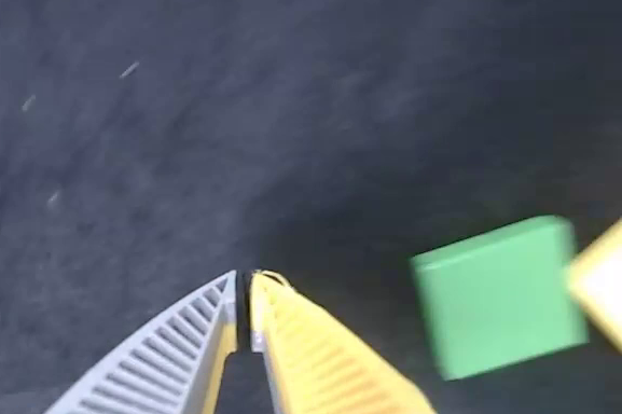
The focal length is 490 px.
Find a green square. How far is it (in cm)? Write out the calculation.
Pixel: (498, 297)
Edges: (485, 232), (523, 360)
Size in the image = √((523 − 485)² + (360 − 232)²) = 134 px
Physical size ≈ 3.6 cm
Depth = focal length × physical size ÷ size in the image = 490 × 3.6 ÷ 134 = 13.2 cm
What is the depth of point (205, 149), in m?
0.125
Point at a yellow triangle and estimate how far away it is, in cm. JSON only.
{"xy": [603, 294], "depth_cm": 13.3}
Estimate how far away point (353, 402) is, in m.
0.086
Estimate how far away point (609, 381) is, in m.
0.144
